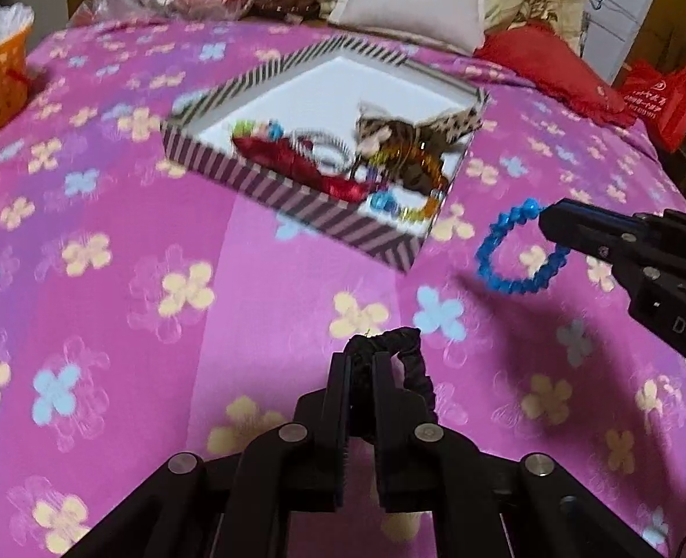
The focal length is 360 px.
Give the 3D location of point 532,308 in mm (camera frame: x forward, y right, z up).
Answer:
(237, 140, -22)

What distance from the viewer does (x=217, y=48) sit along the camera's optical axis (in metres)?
0.423

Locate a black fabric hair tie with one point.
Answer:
[409, 346]

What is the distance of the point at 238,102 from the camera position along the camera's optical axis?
0.315 metres

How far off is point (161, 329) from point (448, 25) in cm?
90.3

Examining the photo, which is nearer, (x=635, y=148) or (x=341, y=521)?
(x=341, y=521)

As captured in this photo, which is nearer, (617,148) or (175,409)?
(175,409)

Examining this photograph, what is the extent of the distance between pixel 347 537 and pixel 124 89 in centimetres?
50.2

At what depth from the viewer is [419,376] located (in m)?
0.156

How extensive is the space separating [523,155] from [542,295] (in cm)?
22.1

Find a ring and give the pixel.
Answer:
[512,253]

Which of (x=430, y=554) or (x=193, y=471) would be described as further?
(x=430, y=554)

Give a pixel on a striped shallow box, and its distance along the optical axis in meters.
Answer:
(338, 222), 0.228 meters

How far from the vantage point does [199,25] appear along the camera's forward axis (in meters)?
0.524

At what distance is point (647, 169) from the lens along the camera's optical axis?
513 mm

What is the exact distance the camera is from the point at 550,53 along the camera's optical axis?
2.001 feet

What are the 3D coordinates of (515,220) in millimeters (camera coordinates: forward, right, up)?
(167, 89, 30)

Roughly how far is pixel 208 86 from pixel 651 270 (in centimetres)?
44.9

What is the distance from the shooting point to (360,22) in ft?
2.288

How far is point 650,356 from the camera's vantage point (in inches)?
8.92
